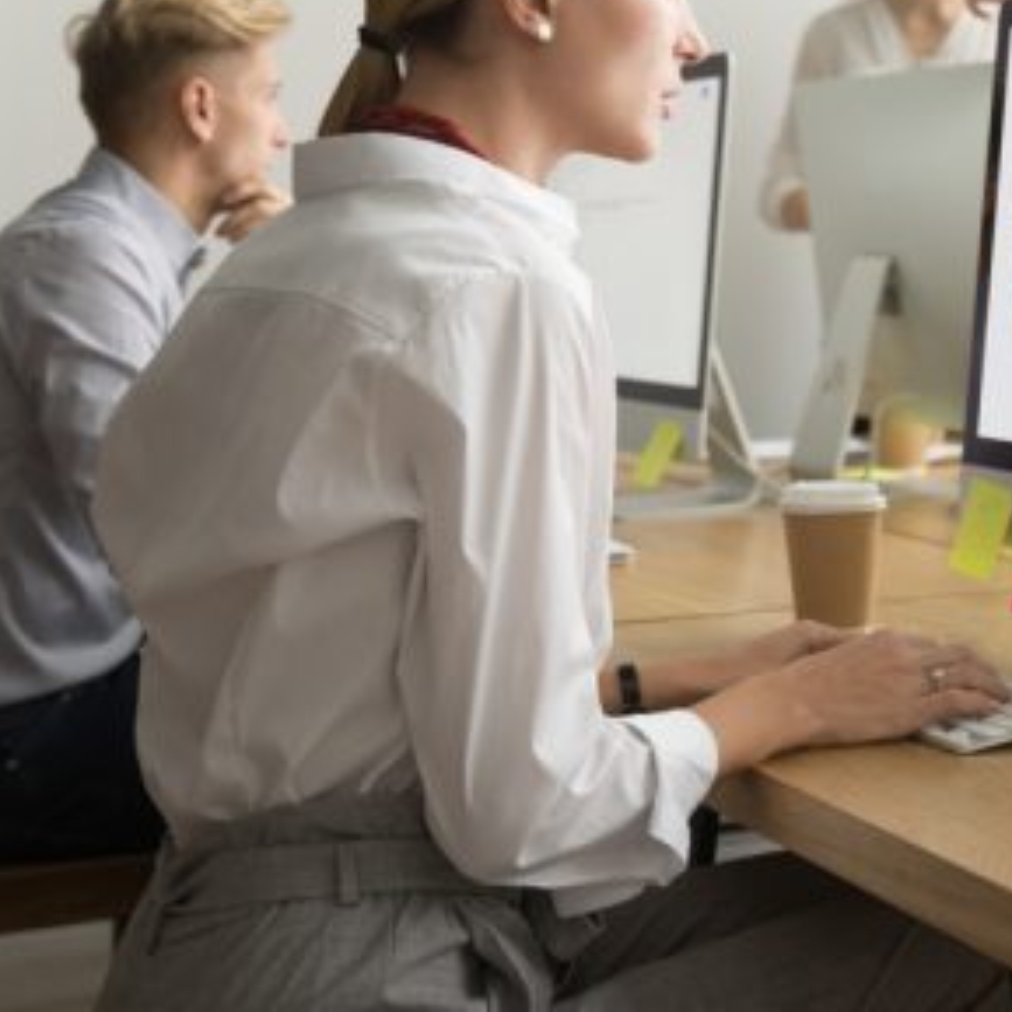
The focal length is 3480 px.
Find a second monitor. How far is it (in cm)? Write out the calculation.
Pixel: (667, 292)
Edge pixels: (684, 71), (684, 509)
Span in the image = 509 − 71 = 438 px
Actual span ≈ 41.0 cm
Distance from the camera = focal length × actual span / span in the image = 3480 × 41.0 / 438 = 325.8 cm
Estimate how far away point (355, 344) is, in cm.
199.0
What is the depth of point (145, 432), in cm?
207.8
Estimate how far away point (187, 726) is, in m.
2.071
